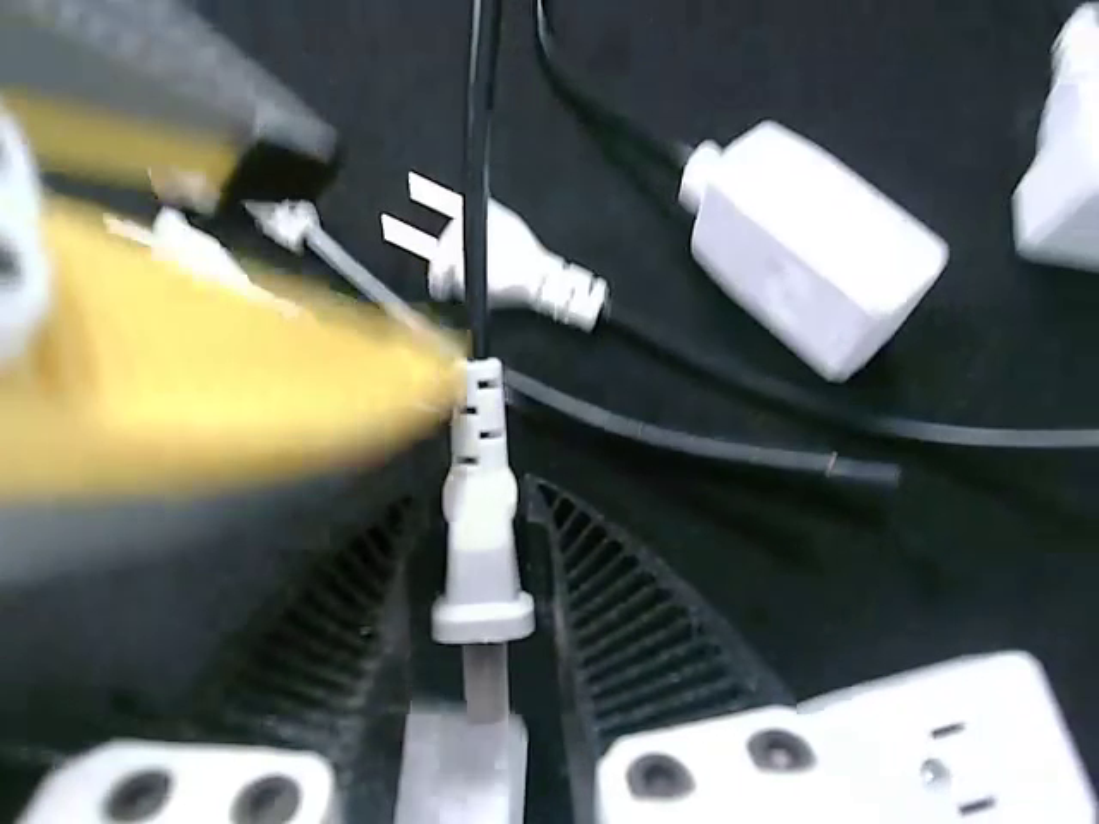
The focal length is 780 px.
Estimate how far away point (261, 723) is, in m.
0.079
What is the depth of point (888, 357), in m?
0.175
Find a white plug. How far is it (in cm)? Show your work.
Position in the image: (826, 261)
Opposite edges: (693, 156), (902, 324)
Span in the image = sqrt((902 - 693)^2 + (324 - 156)^2) = 268 px
Actual span: about 5.7 cm
Depth = focal length * actual span / span in the image = 780 * 5.7 / 268 = 16.6 cm
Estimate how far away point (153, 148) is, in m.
0.099
